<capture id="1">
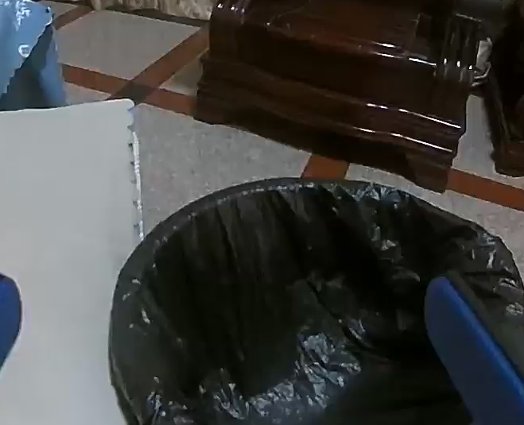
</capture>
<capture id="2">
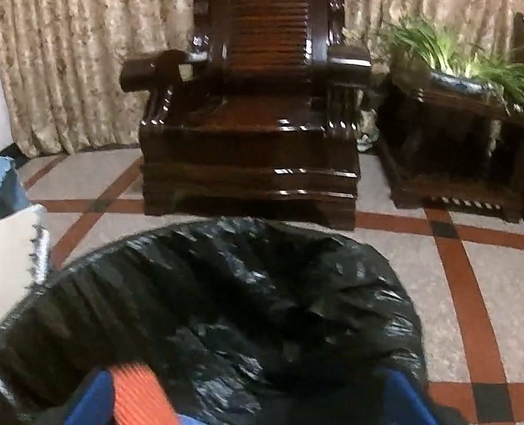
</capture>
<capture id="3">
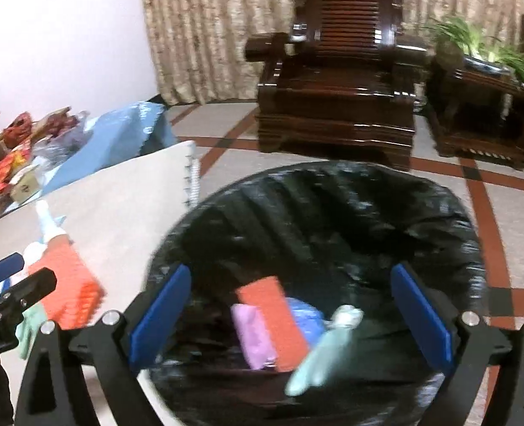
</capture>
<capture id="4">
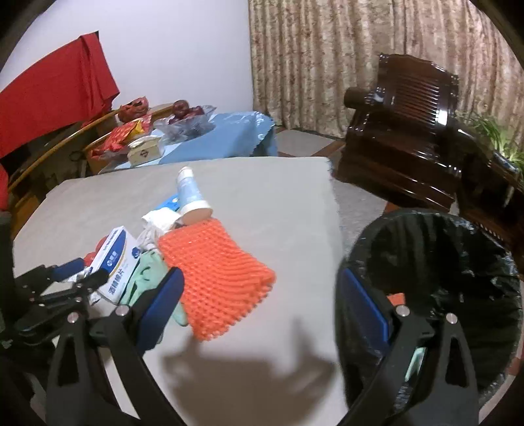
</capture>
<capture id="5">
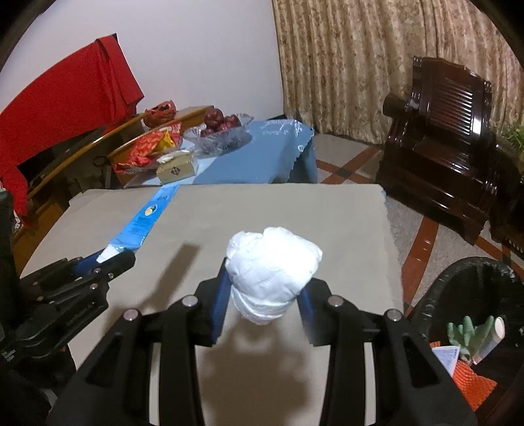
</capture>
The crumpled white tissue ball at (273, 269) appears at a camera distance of 0.09 m.
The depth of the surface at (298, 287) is 0.09 m.
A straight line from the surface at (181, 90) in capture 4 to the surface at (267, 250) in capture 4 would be 1.97 m long.
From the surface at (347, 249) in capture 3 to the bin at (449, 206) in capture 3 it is 0.18 m.
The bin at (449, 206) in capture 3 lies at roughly 0.22 m from the camera.
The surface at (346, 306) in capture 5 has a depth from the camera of 0.07 m.
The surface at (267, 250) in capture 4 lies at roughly 0.27 m from the camera.
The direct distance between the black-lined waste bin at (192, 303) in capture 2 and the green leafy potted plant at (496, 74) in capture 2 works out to 1.42 m.
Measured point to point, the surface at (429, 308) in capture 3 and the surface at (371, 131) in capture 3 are 1.12 m apart.
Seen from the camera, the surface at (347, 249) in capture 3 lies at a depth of 0.37 m.
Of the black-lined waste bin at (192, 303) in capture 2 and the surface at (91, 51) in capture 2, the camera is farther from the surface at (91, 51) in capture 2.
